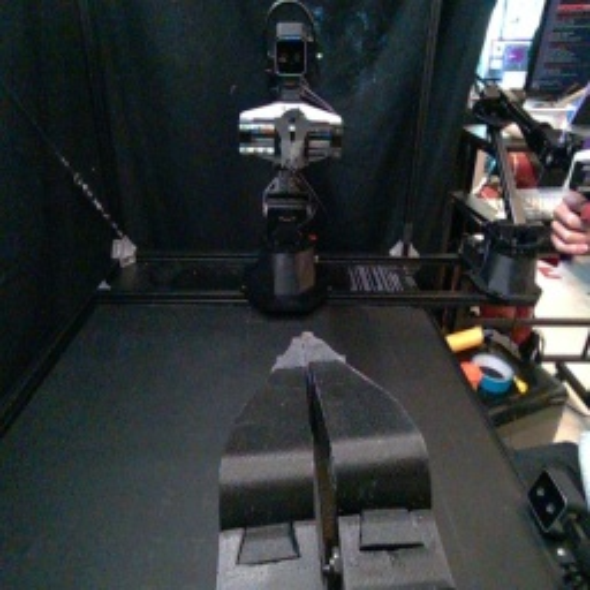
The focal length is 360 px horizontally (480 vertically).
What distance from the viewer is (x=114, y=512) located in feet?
1.416

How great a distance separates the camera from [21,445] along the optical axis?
495 mm

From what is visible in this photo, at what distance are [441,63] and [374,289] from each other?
17.09 inches

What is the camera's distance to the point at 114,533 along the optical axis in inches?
16.29

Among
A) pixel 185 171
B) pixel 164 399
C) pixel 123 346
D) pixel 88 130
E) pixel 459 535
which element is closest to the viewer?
pixel 459 535

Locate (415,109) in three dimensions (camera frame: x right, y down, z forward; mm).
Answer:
(280, -328, 828)

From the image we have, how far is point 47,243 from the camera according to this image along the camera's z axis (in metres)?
0.664

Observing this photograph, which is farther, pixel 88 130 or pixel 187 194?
pixel 187 194

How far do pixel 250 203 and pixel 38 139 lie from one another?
460 mm

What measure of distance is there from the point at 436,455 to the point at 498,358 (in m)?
0.461

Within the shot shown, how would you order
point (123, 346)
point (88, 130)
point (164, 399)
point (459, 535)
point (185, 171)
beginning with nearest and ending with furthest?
point (459, 535) < point (164, 399) < point (123, 346) < point (88, 130) < point (185, 171)

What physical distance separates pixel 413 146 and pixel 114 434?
29.83 inches

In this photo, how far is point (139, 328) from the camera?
2.293 ft

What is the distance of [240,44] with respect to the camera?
81.7 centimetres

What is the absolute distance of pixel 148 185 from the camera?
923 mm

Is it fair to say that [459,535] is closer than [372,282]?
Yes

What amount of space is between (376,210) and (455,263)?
0.216 meters

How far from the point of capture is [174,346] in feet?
2.170

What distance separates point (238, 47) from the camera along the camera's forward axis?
81.9 centimetres

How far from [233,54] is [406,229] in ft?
1.700

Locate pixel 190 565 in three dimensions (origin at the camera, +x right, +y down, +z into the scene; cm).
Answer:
(-11.4, 21.9, 39.1)

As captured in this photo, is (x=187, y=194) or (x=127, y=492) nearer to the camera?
(x=127, y=492)

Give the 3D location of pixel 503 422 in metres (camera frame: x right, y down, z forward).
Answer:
(0.446, 0.198, 0.763)
